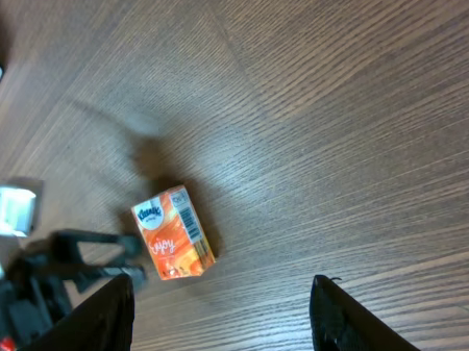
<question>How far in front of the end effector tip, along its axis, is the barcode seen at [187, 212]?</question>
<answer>Looks like 171 millimeters.</answer>
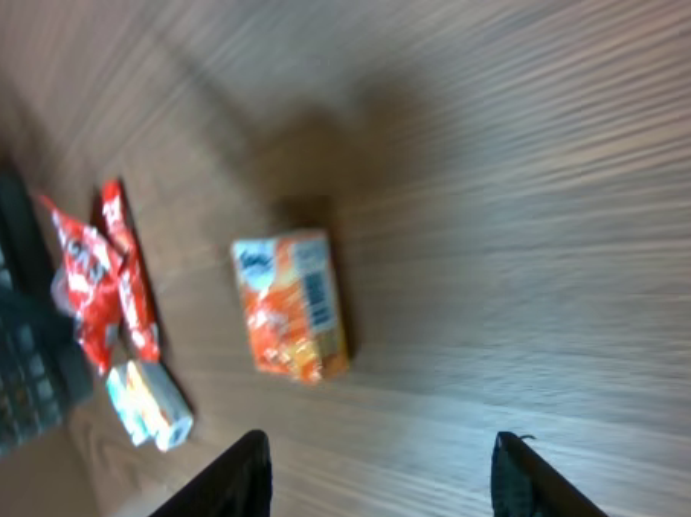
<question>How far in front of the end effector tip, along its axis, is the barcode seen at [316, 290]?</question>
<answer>Looks like 144 millimeters.</answer>
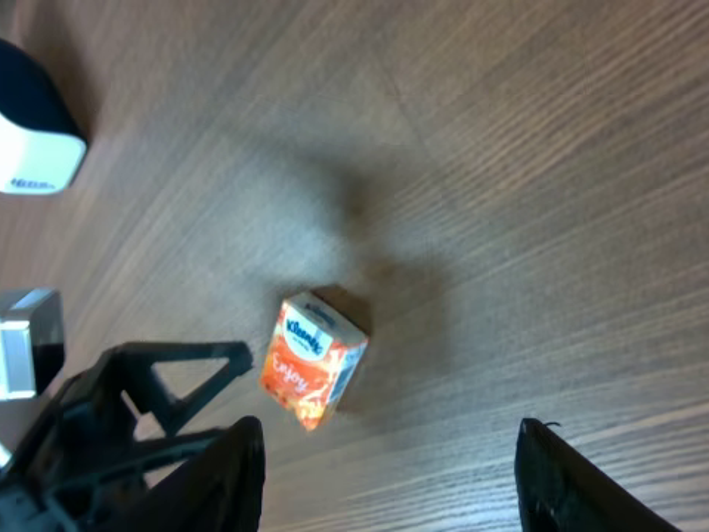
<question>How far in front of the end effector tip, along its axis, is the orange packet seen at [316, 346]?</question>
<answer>Looks like 165 millimeters.</answer>
